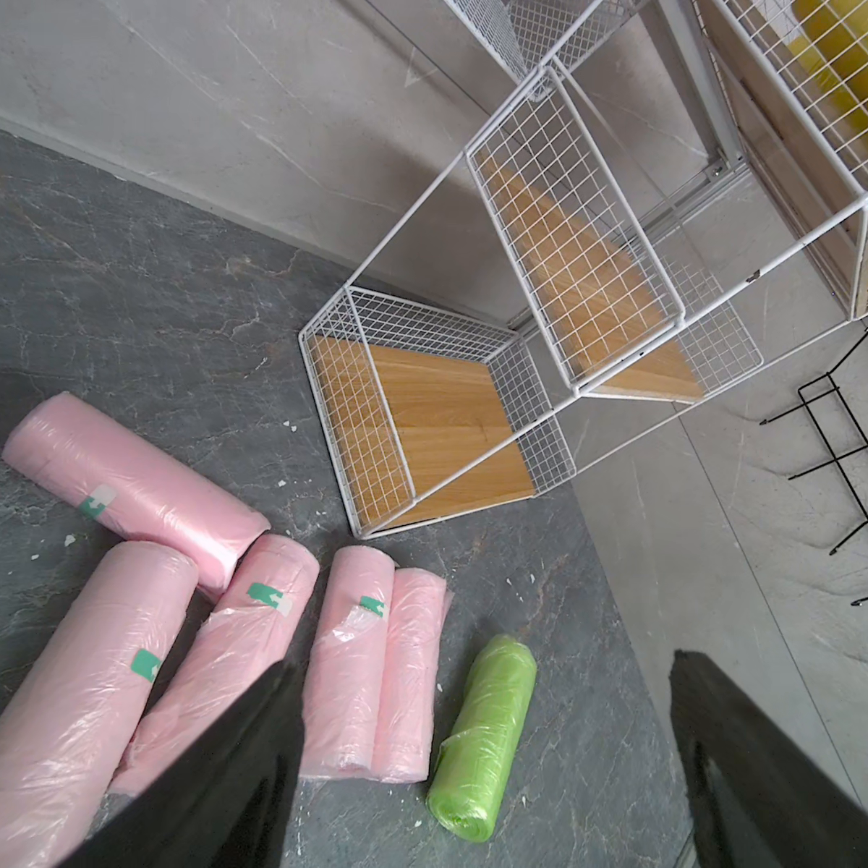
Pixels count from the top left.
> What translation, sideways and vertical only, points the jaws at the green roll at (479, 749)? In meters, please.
0.008 left, 0.286 down
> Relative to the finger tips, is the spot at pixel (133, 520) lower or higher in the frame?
higher
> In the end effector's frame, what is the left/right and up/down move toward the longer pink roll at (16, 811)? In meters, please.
0.186 left, 0.128 down
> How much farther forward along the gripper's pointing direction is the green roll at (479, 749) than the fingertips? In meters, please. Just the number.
0.157
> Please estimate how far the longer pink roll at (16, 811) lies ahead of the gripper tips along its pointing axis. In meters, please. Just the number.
0.042
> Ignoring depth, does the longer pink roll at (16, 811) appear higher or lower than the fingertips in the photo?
lower
